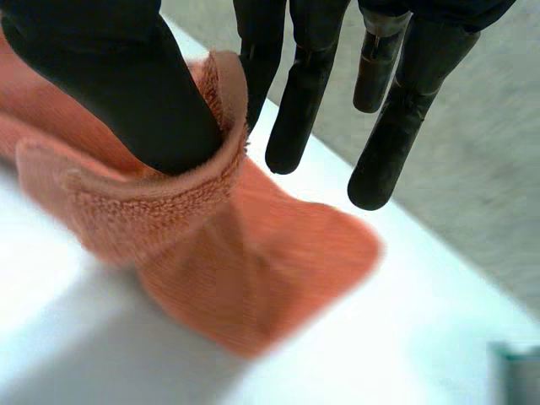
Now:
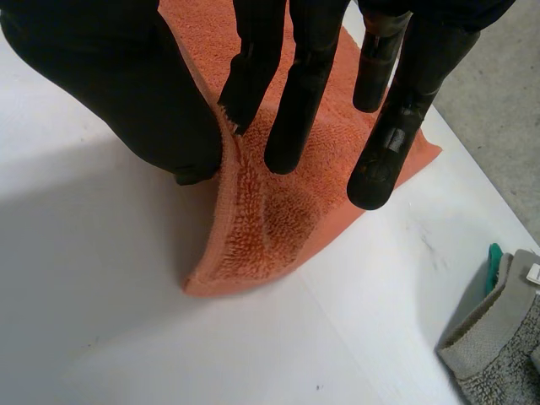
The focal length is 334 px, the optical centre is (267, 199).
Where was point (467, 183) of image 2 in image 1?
[447, 275]
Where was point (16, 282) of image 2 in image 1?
out of view
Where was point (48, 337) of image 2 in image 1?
out of view
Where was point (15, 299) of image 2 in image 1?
out of view
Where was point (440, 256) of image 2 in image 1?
[459, 391]
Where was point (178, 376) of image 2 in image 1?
out of view
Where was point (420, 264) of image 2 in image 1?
out of view
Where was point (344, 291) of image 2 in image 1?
out of view
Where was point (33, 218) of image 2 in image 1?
out of view
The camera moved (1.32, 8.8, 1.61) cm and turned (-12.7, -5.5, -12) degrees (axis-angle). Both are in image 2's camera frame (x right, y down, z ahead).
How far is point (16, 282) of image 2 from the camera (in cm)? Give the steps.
In image 1: out of view, so can't triangulate
Depth by eye ≈ 10.9 cm
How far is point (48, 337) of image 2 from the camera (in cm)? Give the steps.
In image 1: out of view, so can't triangulate
Depth by eye ≈ 10.7 cm
